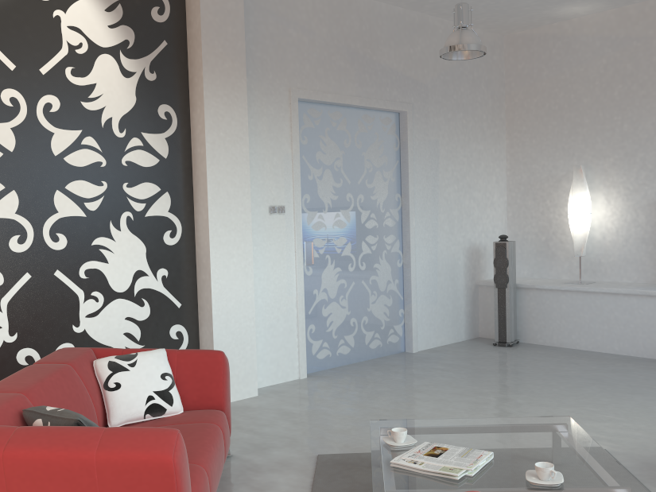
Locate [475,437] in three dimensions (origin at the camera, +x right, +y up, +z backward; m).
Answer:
(0.74, -0.96, -3.52)

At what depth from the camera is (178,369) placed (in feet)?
12.9

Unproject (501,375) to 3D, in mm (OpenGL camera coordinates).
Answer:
(1512, -1131, -6113)

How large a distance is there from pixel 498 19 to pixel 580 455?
5609 millimetres

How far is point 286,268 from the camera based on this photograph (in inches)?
241

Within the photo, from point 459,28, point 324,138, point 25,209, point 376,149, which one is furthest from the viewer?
point 376,149

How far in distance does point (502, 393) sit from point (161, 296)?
275 cm

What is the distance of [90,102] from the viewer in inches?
195

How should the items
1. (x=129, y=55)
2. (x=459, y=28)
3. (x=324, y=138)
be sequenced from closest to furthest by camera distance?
(x=129, y=55)
(x=459, y=28)
(x=324, y=138)

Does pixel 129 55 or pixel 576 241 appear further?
pixel 576 241

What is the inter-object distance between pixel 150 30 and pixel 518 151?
466cm

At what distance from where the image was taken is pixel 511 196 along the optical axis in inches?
328

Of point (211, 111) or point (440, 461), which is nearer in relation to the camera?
point (440, 461)

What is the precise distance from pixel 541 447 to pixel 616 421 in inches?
64.3

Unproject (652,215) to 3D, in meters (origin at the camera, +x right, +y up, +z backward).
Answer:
(3.30, 0.31, -7.13)

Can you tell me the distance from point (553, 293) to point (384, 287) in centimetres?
180

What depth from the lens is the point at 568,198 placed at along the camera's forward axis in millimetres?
7478

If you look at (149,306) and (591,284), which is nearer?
(149,306)

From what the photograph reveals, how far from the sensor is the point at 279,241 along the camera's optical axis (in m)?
6.08

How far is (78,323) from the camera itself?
489 cm

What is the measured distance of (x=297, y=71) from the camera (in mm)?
6197

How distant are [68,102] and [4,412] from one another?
2.72m

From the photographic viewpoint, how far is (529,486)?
113 inches
